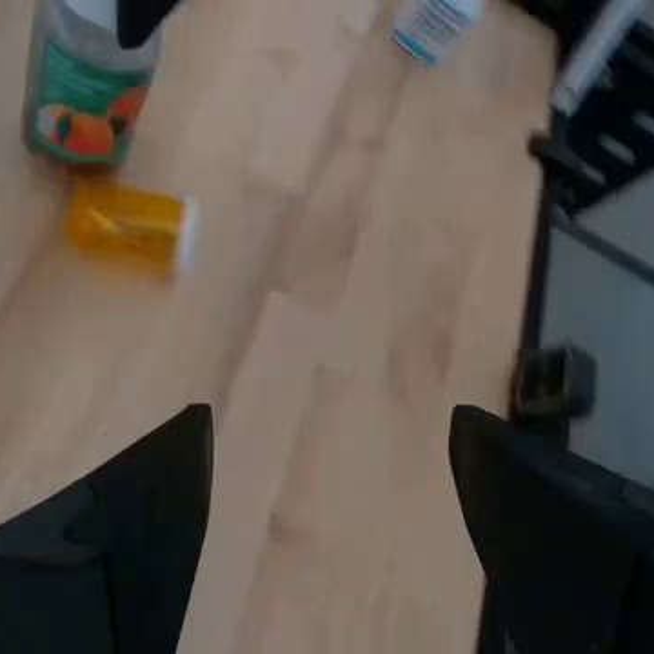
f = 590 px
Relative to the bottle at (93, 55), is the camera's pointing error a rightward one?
yes
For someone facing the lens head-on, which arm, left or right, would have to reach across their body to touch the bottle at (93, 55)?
left
